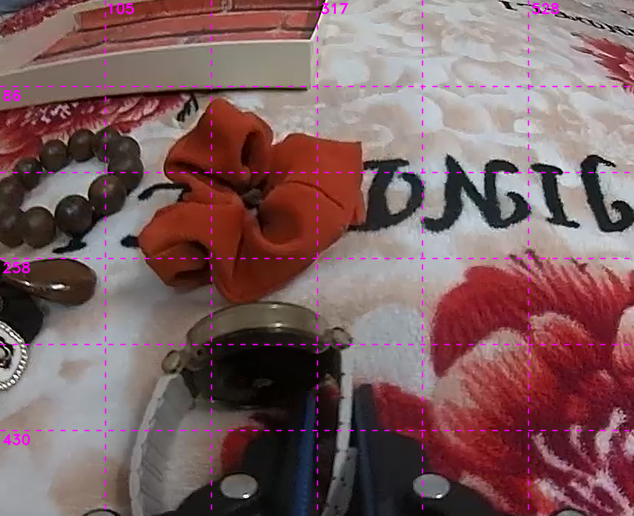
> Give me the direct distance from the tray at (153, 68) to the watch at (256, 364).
24.9 centimetres
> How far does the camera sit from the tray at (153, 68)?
28.5 centimetres
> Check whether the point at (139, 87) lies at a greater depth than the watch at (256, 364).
yes
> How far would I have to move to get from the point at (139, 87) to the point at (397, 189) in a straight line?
21.1 centimetres
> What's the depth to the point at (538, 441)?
10.6 centimetres
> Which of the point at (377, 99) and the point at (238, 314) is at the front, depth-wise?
the point at (238, 314)
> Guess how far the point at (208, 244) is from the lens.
13.2 centimetres
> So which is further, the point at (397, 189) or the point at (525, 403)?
the point at (397, 189)
